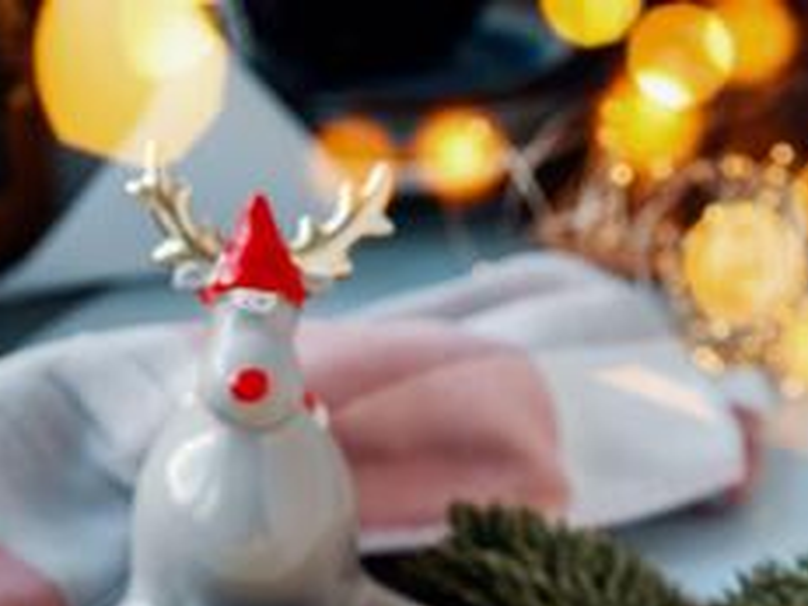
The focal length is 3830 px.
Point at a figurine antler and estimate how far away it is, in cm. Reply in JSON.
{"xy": [176, 218], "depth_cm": 99.8}
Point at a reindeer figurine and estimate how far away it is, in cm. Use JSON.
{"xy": [250, 450], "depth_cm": 101.7}
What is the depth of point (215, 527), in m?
1.023
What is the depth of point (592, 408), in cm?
115.3
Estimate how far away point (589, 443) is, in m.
1.146
